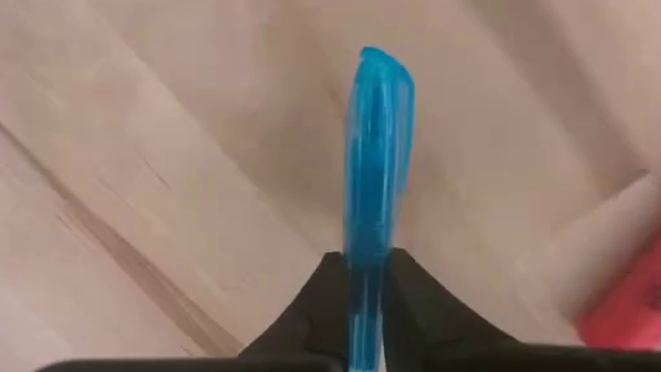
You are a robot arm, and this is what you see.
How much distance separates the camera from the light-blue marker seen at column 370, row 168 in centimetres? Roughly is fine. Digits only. 10
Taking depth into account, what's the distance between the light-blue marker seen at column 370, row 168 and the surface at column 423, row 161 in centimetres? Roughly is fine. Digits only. 3
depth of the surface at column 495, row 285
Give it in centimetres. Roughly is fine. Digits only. 14
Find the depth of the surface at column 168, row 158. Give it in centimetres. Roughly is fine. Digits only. 13
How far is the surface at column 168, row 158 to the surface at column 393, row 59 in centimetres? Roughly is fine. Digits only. 7
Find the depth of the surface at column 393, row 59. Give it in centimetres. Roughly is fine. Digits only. 12
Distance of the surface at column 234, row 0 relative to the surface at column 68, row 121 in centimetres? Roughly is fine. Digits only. 6
